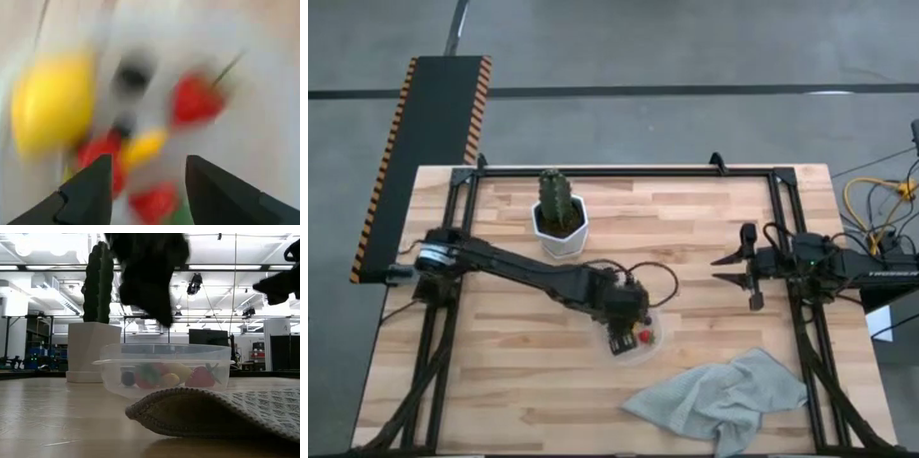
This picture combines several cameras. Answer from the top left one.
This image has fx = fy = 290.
from the fingertips, is the dark berry seen at (135,73) under 1 inch away No
What would it take, sideways and vertically, for the arm to point at the yellow lemon seen at (54,105), in inches? Left by 1.6 inches; up by 0.6 inches
After a 2 inches push forward along its pointing axis, is the end effector still shy of the yellow lemon seen at (54,105)? No
